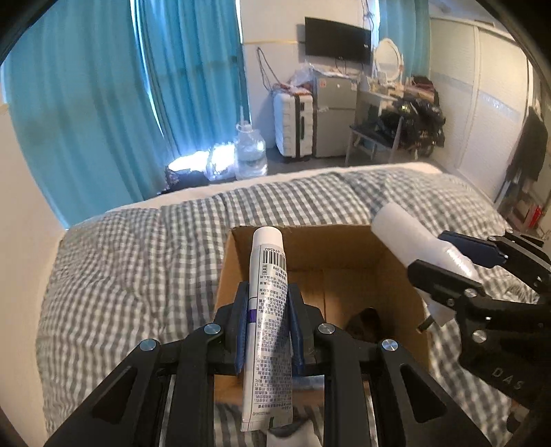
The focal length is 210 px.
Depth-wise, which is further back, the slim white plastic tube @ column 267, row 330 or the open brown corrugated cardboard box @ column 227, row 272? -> the open brown corrugated cardboard box
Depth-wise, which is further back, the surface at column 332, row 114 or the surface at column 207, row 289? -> the surface at column 332, row 114
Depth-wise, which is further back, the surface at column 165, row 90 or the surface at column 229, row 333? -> the surface at column 165, row 90
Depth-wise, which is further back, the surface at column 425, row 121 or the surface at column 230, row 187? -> the surface at column 425, row 121
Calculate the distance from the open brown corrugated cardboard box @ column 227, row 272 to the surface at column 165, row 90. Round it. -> 2.12 m
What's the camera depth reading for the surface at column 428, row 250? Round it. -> 0.11 m
